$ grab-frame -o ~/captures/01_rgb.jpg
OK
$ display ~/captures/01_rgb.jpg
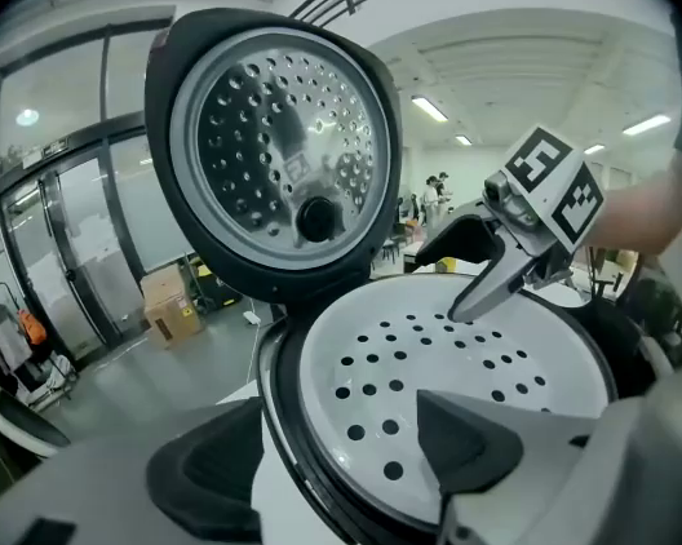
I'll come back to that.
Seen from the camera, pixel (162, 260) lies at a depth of 203 cm.
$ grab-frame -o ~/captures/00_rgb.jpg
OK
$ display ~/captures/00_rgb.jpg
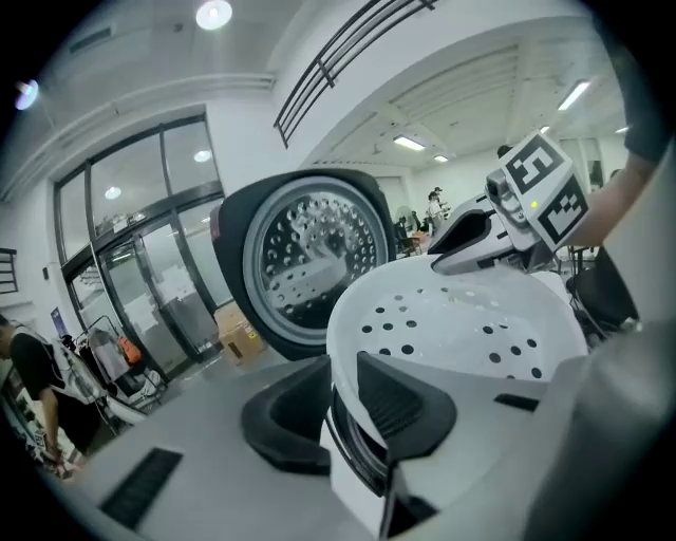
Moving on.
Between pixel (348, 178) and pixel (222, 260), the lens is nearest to pixel (222, 260).
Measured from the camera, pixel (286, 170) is 263 cm away.
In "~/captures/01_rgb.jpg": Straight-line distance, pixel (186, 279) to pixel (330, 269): 264 cm.
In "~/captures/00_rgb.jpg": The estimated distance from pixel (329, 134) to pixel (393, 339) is 242 cm.
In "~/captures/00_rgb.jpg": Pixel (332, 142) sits 188 cm from the camera.
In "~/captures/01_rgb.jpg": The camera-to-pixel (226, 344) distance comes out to 155 cm.
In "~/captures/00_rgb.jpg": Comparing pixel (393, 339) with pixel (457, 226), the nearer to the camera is pixel (393, 339).
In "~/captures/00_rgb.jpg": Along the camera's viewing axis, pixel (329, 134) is 167 cm out.
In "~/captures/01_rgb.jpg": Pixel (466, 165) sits 452 cm from the camera.
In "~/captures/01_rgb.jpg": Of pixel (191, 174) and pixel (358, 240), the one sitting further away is pixel (358, 240).
